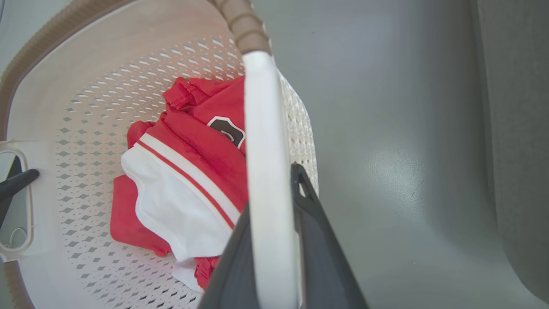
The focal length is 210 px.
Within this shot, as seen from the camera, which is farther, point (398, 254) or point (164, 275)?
point (398, 254)

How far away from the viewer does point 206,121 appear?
0.572 ft

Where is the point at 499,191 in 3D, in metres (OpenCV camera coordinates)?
(0.286, 0.047, 0.253)

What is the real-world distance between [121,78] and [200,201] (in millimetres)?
129

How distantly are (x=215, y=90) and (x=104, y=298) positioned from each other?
220mm

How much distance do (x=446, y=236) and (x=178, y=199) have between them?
337mm

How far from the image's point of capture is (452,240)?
27.2 centimetres

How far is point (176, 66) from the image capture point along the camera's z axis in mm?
172

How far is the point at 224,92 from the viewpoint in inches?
6.69

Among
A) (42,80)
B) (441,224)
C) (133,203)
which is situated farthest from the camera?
(441,224)

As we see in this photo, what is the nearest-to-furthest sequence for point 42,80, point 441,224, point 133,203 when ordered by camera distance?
point 42,80, point 133,203, point 441,224

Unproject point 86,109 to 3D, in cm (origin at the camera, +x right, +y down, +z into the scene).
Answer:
(-18.1, -4.3, 19.5)

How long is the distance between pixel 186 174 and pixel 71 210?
15.7 cm

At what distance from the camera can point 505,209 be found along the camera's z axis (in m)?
0.244

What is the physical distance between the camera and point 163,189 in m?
0.165

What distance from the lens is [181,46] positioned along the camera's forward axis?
151mm

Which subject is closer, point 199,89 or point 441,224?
point 199,89

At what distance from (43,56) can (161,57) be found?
2.93 inches

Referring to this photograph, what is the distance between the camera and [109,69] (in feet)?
0.538

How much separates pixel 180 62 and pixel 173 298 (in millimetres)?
215

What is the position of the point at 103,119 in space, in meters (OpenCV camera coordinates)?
(-0.178, -0.037, 0.212)

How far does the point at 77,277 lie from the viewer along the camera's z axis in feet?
0.627
